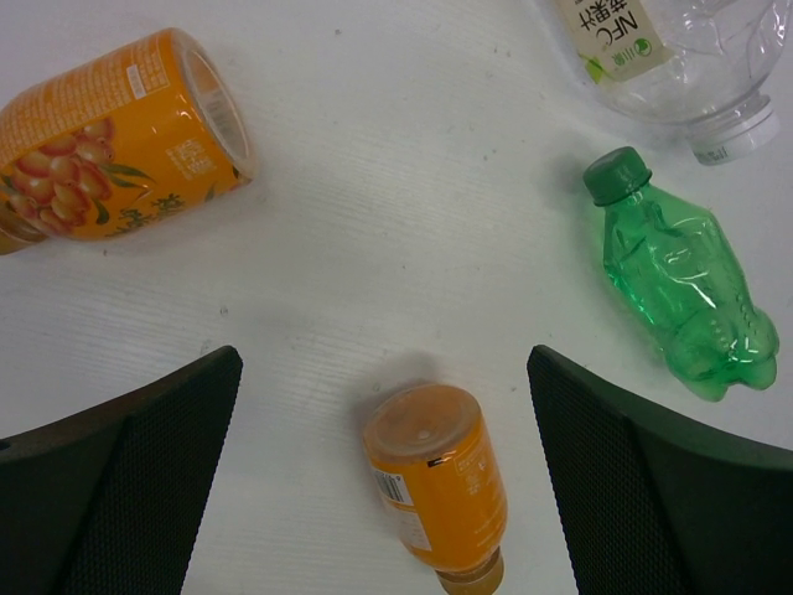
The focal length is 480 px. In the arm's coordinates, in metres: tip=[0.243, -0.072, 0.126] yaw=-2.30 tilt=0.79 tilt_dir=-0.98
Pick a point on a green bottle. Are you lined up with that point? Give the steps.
Green bottle: pixel (675, 289)
Going straight down, the gripper lands at: (334, 328)
Gap right in the picture ≈ 0.179 m
Gap up in the picture ≈ 0.022 m
Picture right, in the arm's axes = (cos(yaw), sin(yaw)) = (cos(-2.30), sin(-2.30)) = (-0.666, -0.746)
Picture up, in the arm's axes = (-sin(yaw), cos(yaw)) = (0.746, -0.666)
Move = gap right * picture right + gap up * picture up = 0.179 * (-0.666, -0.746) + 0.022 * (0.746, -0.666) = (-0.103, -0.148) m
Goal = tip + move = (0.243, -0.072) + (-0.103, -0.148) = (0.140, -0.220) m
Length of the move = sqrt((-0.103)^2 + (-0.148)^2) = 0.180 m
Lined up (within 0.02 m)? 0.180 >= 0.02, so no
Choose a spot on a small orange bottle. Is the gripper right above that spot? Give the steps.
Small orange bottle: pixel (436, 490)
Going straight down, the gripper lands at: (334, 328)
Gap right in the picture ≈ 0.039 m
Gap up in the picture ≈ -0.067 m
Picture right, in the arm's axes = (cos(yaw), sin(yaw)) = (cos(-2.30), sin(-2.30)) = (-0.666, -0.746)
Picture up, in the arm's axes = (-sin(yaw), cos(yaw)) = (0.746, -0.666)
Move = gap right * picture right + gap up * picture up = 0.039 * (-0.666, -0.746) + (-0.067) * (0.746, -0.666) = (-0.076, 0.016) m
Goal = tip + move = (0.243, -0.072) + (-0.076, 0.016) = (0.167, -0.056) m
Length of the move = sqrt((-0.076)^2 + 0.016^2) = 0.078 m
Lined up (within 0.02 m)? 0.078 >= 0.02, so no
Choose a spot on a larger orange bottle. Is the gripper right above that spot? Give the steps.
Larger orange bottle: pixel (118, 124)
Going straight down, the gripper lands at: (334, 328)
Gap right in the picture ≈ -0.082 m
Gap up in the picture ≈ 0.083 m
Picture right, in the arm's axes = (cos(yaw), sin(yaw)) = (cos(-2.30), sin(-2.30)) = (-0.666, -0.746)
Picture up, in the arm's axes = (-sin(yaw), cos(yaw)) = (0.746, -0.666)
Move = gap right * picture right + gap up * picture up = -0.082 * (-0.666, -0.746) + 0.083 * (0.746, -0.666) = (0.117, 0.006) m
Goal = tip + move = (0.243, -0.072) + (0.117, 0.006) = (0.360, -0.066) m
Length of the move = sqrt(0.117^2 + 0.006^2) = 0.117 m
Lined up (within 0.02 m)? 0.117 >= 0.02, so no
